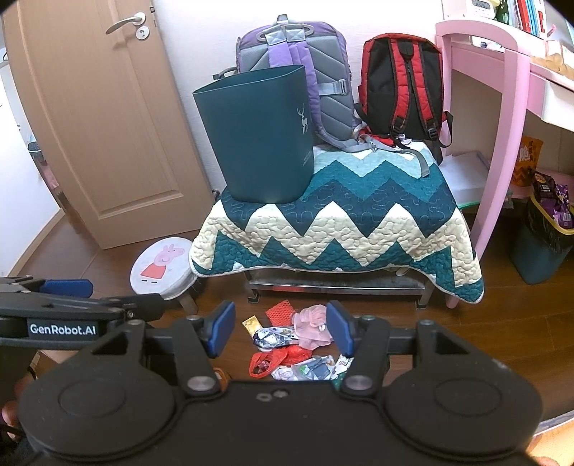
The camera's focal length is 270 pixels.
[INFO] 3D dist the spot at (307, 345) to the spot at (182, 434): 70.5 centimeters
[INFO] shallower of the spot at (450, 156) and the spot at (94, 167): the spot at (450, 156)
[INFO] the spot at (311, 358) camera range: 71.5 centimeters
[INFO] the spot at (182, 434) camera distance: 3.9 centimeters
[INFO] depth at the spot at (467, 270): 53.6 centimeters
[INFO] camera-to-spot at (69, 325) distance: 8.9 centimeters
[INFO] point-to-point distance the spot at (450, 156)–the spot at (69, 325): 108.1 centimeters
[INFO] the spot at (307, 345) distance from lens: 69.6 centimeters
